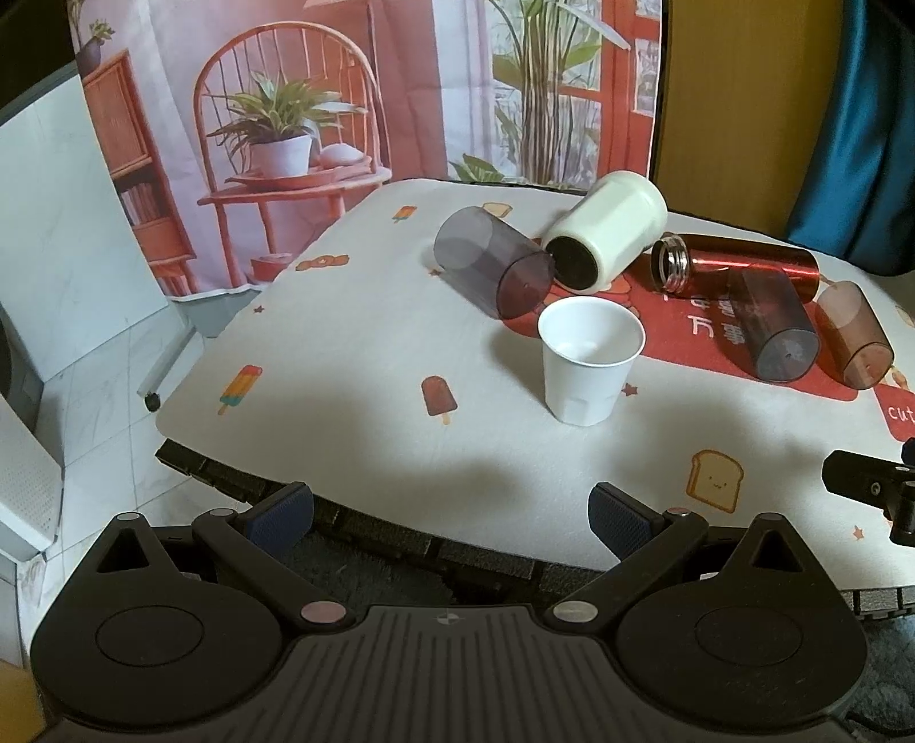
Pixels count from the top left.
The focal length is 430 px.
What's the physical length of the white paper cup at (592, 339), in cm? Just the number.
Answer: 8.4
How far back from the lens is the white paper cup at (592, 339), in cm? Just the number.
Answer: 27.7
